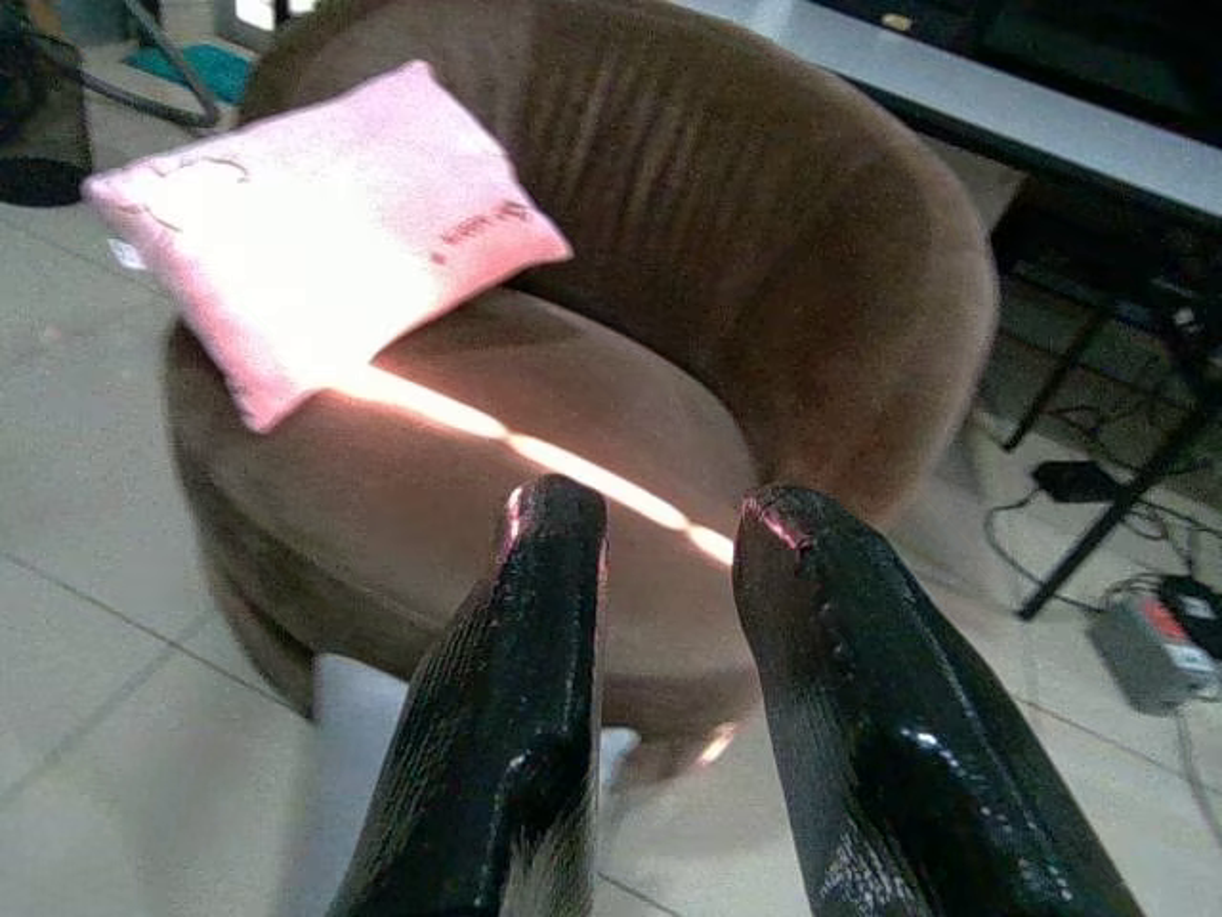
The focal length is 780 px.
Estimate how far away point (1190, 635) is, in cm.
145.9
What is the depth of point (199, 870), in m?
0.781
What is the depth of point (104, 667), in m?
0.896
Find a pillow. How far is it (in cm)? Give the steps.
Position in the image: (312, 234)
Opposite edges: (180, 303), (481, 129)
Size in the image = √((481 − 180)² + (303 − 129)²) = 348 px
Physical size ≈ 34.6 cm
Depth = focal length × physical size / size in the image = 780 × 34.6 / 348 = 77.6 cm
